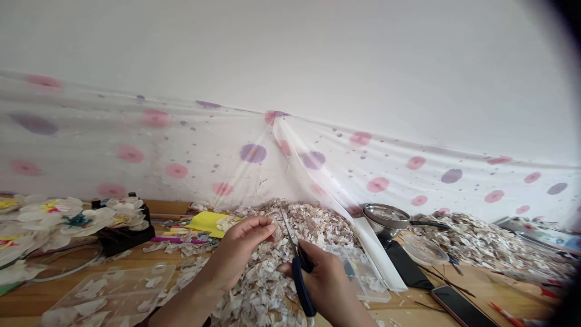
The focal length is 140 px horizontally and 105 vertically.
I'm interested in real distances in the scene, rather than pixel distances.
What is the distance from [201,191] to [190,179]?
2.93 inches

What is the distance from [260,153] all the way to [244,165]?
8.7cm

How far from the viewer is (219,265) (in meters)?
0.173

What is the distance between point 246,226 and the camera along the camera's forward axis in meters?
0.220

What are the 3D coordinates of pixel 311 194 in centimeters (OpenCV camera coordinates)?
(7.9, 16.4, 58.8)

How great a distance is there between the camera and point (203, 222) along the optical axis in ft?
1.569

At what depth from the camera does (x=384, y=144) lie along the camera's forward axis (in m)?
0.538

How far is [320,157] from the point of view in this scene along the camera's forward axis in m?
0.528

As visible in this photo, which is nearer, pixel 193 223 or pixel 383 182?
pixel 193 223

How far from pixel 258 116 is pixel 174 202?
0.533m

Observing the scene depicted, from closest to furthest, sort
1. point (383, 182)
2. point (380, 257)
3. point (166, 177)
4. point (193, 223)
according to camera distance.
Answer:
point (380, 257), point (193, 223), point (166, 177), point (383, 182)

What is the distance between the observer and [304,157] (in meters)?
0.517

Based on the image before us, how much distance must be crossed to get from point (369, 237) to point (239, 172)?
1.829ft

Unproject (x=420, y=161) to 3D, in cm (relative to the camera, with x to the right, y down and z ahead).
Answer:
(52.1, -1.4, 58.1)

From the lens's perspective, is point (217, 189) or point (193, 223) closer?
point (193, 223)

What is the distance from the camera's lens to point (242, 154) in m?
0.502

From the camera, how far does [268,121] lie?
0.467 meters

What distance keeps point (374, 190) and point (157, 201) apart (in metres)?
0.874

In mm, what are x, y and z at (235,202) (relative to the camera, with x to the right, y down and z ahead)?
(-234, 206, 584)

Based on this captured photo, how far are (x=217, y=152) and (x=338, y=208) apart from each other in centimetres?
50.7

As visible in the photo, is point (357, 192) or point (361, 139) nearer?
point (361, 139)

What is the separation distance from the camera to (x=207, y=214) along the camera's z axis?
1.654 ft

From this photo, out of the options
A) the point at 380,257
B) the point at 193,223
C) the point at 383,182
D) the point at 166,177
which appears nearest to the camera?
the point at 380,257
